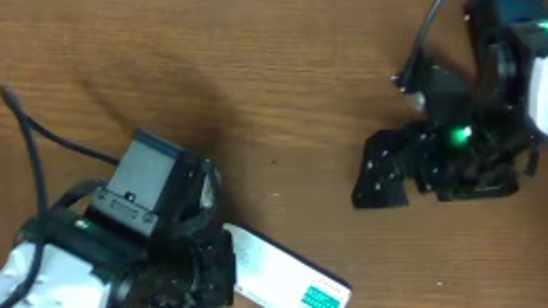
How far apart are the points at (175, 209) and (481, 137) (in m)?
0.26
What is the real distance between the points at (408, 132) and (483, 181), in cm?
7.8
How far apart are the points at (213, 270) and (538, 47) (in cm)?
29.9
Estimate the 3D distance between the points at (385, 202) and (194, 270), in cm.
17.8
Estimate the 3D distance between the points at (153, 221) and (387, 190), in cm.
23.4
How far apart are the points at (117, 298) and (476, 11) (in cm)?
37.9
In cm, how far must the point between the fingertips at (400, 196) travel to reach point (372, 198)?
6.6
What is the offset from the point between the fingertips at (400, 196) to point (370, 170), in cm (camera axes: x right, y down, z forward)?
-3.6, -2.2, -5.4
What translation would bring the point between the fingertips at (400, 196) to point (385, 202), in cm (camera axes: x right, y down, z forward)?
-2.8, 0.6, -9.0
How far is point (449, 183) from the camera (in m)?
0.81
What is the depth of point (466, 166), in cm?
80.4
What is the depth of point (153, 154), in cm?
67.5
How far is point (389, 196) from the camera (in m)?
0.81
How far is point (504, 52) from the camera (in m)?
0.69
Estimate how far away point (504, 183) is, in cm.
84.0
